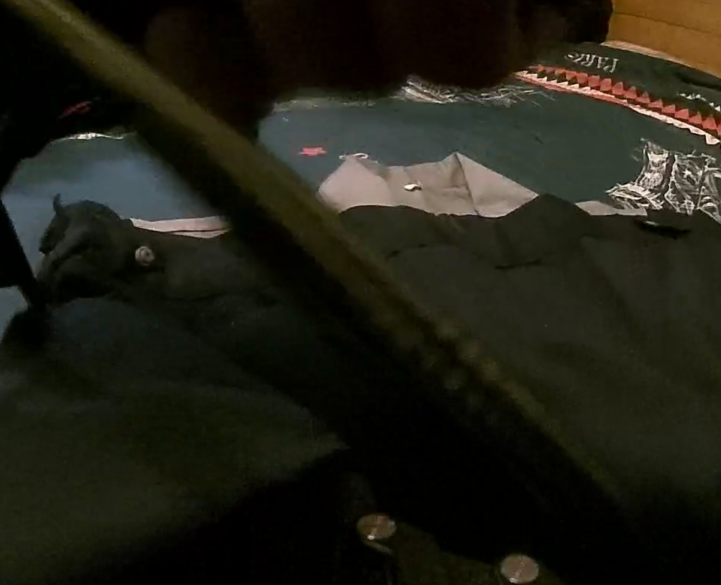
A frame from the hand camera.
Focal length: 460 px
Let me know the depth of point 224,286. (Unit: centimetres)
It's roughly 23.2 cm from the lens.
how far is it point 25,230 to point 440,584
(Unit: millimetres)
About 414 mm.
